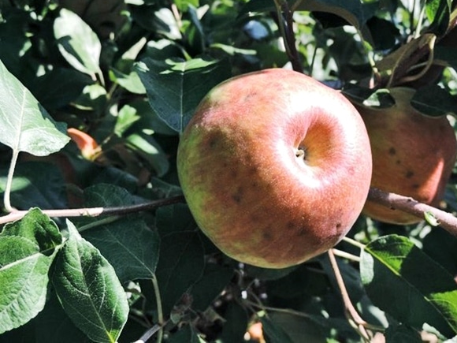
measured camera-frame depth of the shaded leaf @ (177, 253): 42.3 centimeters
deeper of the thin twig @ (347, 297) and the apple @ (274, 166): the thin twig
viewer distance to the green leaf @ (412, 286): 43.2 centimeters
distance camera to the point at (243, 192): 36.8 centimeters
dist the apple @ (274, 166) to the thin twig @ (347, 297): 10.2 centimeters
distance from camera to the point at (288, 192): 36.8 centimeters
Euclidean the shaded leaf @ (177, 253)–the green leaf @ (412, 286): 10.8 centimeters
